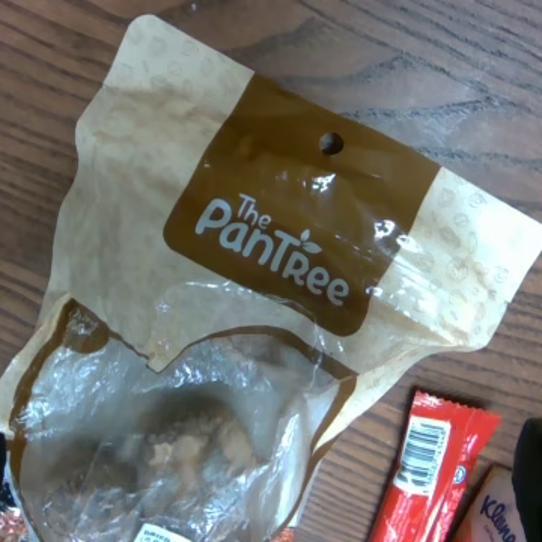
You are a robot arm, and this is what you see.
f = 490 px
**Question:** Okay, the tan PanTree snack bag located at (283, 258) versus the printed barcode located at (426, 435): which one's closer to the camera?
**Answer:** In the comparison between the tan PanTree snack bag located at (283, 258) and the printed barcode located at (426, 435), the closer to the camera is the tan PanTree snack bag.

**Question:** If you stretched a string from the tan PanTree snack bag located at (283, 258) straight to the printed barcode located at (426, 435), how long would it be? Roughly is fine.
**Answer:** As the crow flies, the tan PanTree snack bag located at (283, 258) to the printed barcode located at (426, 435) is 10 cm.

